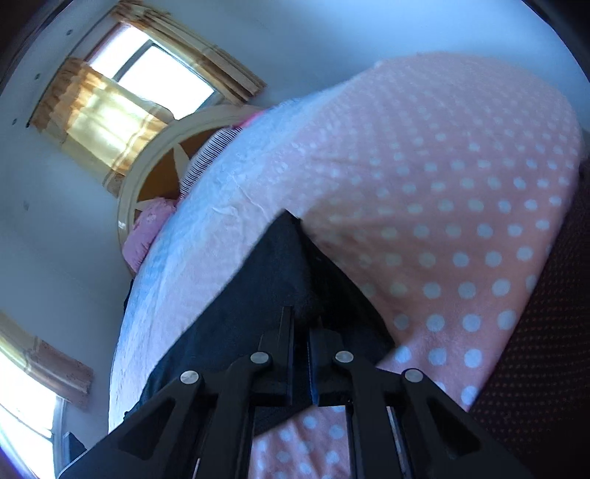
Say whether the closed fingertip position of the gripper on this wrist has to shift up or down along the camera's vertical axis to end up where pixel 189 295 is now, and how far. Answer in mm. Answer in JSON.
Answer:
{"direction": "down", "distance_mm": 33}

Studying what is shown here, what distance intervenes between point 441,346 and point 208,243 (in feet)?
1.366

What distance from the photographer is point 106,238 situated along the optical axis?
5.283ft

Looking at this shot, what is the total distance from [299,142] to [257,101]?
166.6cm

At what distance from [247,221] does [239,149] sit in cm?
68.0

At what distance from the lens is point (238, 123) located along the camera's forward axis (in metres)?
1.546

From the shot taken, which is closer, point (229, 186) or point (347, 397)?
point (347, 397)

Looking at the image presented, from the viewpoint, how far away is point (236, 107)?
59.62 inches

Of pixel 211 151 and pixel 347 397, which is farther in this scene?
pixel 211 151

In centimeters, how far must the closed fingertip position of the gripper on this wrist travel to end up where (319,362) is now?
5.5

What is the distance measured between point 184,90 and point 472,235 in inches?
86.68

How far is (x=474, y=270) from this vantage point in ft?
0.304

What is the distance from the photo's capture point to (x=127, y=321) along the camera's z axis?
0.909m

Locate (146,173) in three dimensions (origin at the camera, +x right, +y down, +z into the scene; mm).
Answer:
(-1268, -676, 1499)

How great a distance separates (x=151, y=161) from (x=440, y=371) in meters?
2.062

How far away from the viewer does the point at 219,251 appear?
0.342 metres

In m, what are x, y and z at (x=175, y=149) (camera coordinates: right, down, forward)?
(-1.005, -0.855, 1.516)

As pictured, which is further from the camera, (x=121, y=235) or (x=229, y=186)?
(x=121, y=235)

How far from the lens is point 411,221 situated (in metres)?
0.134

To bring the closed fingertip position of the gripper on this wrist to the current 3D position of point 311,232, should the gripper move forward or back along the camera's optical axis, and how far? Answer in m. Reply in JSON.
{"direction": "forward", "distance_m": 0.065}

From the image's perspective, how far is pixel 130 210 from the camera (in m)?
1.576

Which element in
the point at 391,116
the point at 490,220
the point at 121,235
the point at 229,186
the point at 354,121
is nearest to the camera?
the point at 490,220

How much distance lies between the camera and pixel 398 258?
12.9cm

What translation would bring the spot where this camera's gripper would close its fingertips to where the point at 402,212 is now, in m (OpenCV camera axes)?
(0.071, -0.065, 0.013)

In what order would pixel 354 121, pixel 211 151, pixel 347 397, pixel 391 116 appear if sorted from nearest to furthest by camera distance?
pixel 347 397, pixel 391 116, pixel 354 121, pixel 211 151

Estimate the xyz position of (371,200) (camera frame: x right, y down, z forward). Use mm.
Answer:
(57, -42, 167)

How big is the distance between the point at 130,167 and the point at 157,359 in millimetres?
1813
